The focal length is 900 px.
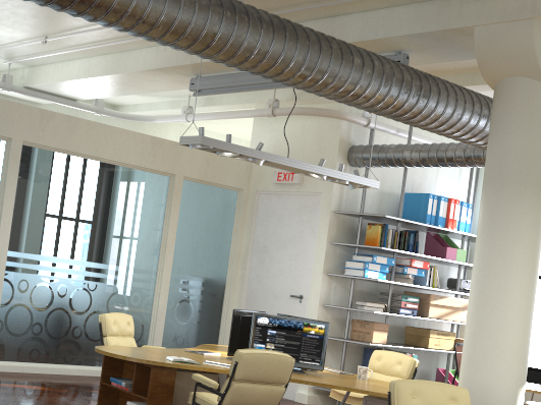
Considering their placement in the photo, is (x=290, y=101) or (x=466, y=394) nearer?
(x=466, y=394)

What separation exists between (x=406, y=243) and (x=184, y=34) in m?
7.88

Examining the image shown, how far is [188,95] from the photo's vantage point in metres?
14.8

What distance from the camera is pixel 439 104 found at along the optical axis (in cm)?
944

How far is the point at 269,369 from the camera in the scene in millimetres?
8230

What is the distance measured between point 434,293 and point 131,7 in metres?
10.3

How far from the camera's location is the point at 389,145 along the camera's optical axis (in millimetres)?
13629

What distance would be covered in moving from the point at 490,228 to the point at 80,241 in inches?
218

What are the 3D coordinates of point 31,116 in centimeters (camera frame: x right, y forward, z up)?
(-302, 1150, 114)

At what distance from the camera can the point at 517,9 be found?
8.78m

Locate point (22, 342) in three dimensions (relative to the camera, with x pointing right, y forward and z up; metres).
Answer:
(-3.16, 11.61, -1.86)

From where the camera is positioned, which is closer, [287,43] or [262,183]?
[287,43]

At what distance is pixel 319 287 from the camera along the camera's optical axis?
1363cm

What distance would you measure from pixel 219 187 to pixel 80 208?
8.90 ft

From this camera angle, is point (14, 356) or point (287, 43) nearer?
point (287, 43)

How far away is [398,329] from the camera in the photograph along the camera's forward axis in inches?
594

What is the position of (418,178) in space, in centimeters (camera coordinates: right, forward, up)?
(217, 1530, 36)

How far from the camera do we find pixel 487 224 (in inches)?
353

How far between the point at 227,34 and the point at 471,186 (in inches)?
353

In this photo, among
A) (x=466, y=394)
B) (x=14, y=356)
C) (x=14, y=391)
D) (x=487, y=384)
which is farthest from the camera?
(x=14, y=356)

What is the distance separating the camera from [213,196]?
46.7 ft

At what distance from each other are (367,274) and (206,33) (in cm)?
703

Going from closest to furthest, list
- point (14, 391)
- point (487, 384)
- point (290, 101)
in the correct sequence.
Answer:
point (487, 384) → point (14, 391) → point (290, 101)
